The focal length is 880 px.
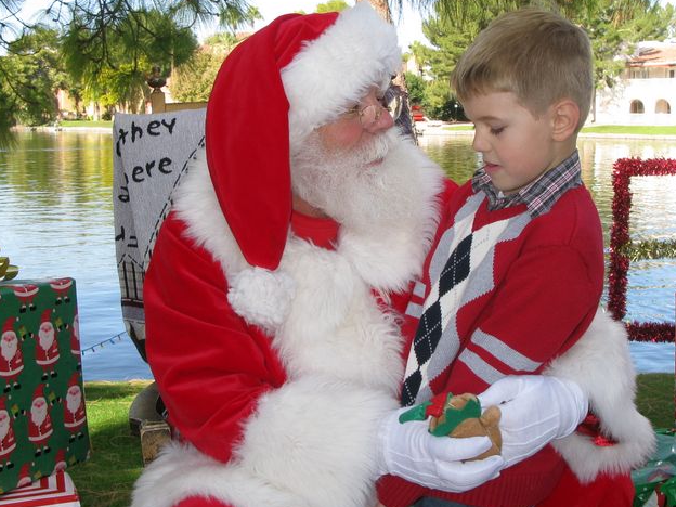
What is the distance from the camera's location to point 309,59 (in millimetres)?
1875

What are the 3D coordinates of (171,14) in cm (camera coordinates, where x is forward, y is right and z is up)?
(482, -92, 132)

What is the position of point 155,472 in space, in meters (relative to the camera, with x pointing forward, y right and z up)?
(1.85, -0.38, -0.45)

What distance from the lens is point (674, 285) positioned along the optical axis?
755 cm

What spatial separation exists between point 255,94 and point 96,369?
4907mm

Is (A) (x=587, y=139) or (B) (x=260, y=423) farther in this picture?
(A) (x=587, y=139)

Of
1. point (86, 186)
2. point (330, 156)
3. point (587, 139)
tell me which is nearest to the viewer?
point (330, 156)

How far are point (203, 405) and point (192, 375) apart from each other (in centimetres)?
7

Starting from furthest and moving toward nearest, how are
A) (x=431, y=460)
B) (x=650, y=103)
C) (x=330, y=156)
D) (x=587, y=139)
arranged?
(x=650, y=103), (x=587, y=139), (x=330, y=156), (x=431, y=460)

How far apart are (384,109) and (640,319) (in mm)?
4393

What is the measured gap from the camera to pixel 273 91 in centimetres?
180

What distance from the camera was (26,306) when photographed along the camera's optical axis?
2.25 meters

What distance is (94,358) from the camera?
663 centimetres

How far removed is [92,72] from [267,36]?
10.1ft

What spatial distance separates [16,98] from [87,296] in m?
3.37

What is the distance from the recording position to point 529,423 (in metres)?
1.60

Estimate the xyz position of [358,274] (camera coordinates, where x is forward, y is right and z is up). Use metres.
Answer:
(1.94, 0.04, -0.05)

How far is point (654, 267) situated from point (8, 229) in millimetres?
7259

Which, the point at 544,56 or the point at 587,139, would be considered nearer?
the point at 544,56

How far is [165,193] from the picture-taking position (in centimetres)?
317

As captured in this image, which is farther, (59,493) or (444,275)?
(59,493)

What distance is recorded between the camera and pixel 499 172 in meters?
1.77

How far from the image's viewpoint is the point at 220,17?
486cm
